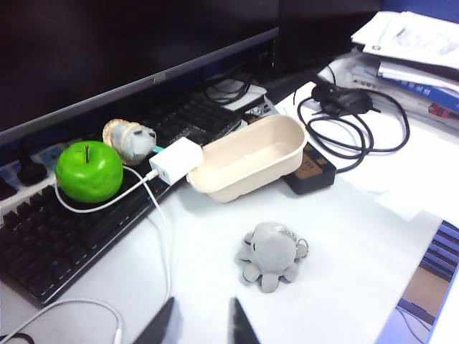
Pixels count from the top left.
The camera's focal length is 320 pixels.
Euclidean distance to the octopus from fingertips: 30.0cm
